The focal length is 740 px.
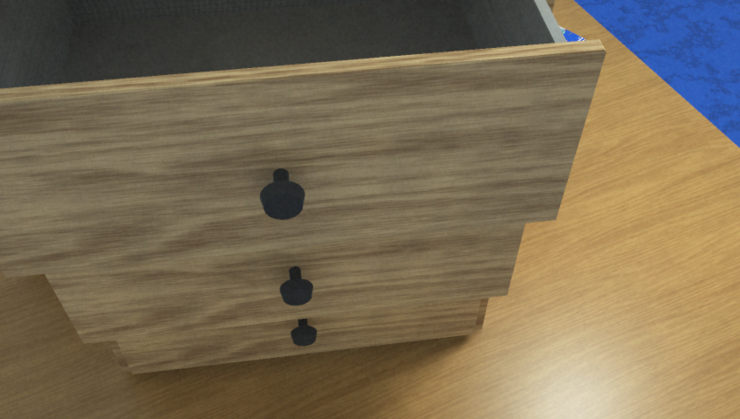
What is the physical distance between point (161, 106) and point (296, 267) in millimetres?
237

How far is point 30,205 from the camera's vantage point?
1.503ft

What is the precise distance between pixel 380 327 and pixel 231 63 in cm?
33.7

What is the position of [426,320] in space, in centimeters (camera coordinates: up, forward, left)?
(-12.4, 82.5, -6.3)

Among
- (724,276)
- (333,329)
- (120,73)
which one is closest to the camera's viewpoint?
(120,73)

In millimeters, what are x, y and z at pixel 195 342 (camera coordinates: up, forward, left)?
(-143, 794, 188)

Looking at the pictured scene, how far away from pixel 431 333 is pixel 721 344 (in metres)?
0.342

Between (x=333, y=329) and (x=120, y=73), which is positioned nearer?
(x=120, y=73)

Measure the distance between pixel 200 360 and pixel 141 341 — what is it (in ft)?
0.243

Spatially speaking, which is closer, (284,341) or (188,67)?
(188,67)

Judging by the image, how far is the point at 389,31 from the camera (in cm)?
69.1

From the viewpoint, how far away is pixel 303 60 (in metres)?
0.662

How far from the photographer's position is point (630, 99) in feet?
3.775

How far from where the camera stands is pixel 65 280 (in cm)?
59.2

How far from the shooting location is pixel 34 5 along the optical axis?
592 millimetres

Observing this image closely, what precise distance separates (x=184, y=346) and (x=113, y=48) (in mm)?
322

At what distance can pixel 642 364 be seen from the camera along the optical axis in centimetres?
84.9

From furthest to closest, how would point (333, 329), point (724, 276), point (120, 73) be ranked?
point (724, 276) > point (333, 329) > point (120, 73)

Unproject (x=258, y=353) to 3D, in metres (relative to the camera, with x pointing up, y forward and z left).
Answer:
(-0.162, 0.830, 0.125)

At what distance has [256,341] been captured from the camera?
810 mm

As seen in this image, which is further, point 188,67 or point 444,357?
point 444,357

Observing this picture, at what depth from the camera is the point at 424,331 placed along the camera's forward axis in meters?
0.841

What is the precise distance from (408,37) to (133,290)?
13.05 inches
